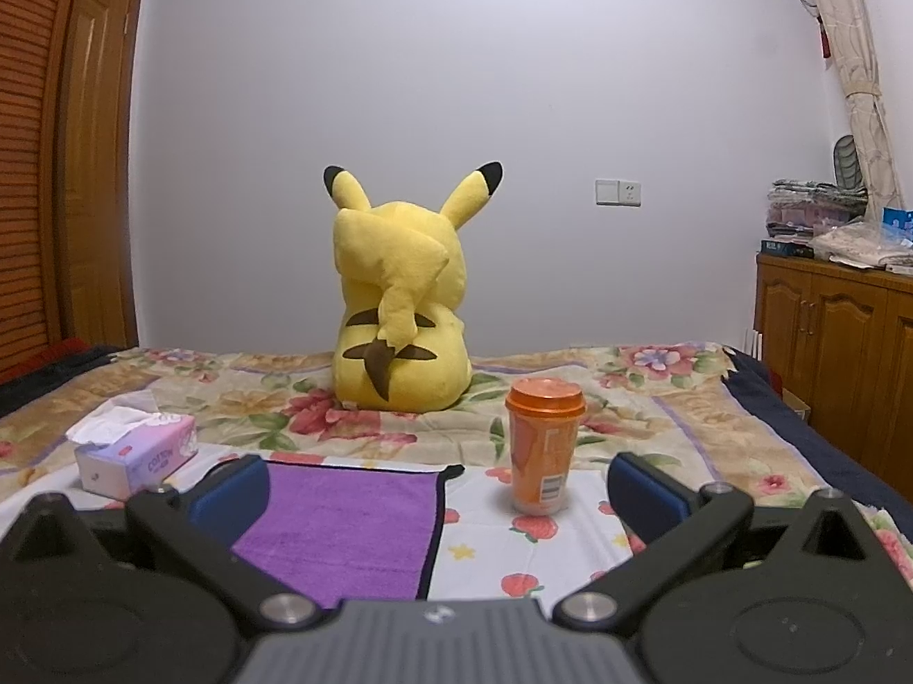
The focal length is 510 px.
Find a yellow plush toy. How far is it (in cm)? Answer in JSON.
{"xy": [402, 356], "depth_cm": 83.7}
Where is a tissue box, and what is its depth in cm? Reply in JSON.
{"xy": [144, 457], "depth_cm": 51.7}
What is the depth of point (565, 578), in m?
0.408
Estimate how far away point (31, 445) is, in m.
0.592
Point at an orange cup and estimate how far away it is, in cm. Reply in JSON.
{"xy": [544, 407], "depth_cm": 48.8}
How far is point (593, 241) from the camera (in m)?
1.795
